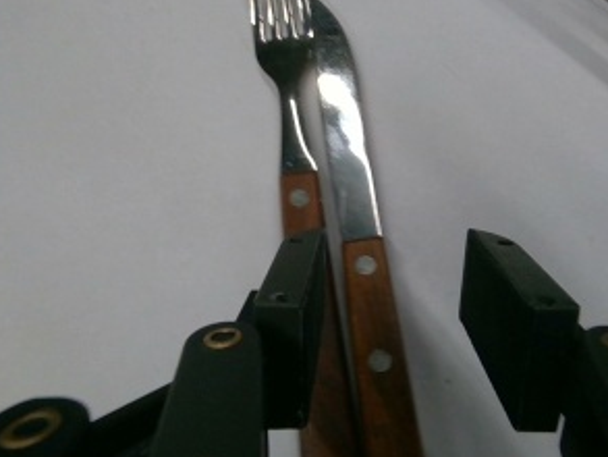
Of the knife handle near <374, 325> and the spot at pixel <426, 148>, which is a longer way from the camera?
the spot at pixel <426, 148>

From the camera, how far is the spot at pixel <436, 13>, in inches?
about 6.8 inches

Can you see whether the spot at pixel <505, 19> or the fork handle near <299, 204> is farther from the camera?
the spot at pixel <505, 19>

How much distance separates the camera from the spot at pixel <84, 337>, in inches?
about 5.7 inches

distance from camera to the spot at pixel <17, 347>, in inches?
about 5.8 inches

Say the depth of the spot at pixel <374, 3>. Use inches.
about 7.0 inches

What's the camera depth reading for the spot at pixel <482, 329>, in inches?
about 3.4 inches

